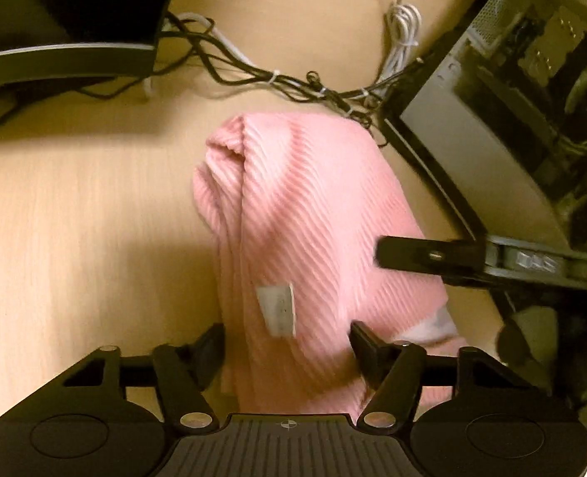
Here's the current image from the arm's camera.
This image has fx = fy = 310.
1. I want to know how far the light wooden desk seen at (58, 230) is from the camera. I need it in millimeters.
I'd estimate 154 millimeters.
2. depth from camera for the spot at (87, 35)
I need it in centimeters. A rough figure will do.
10 centimeters or so.
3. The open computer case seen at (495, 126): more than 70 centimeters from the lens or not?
no
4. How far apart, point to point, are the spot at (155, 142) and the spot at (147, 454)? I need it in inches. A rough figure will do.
Around 10 inches.
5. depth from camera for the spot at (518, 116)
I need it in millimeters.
About 301 millimeters.
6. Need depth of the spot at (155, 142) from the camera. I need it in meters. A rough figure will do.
The camera is 0.24 meters from the spot at (155, 142).
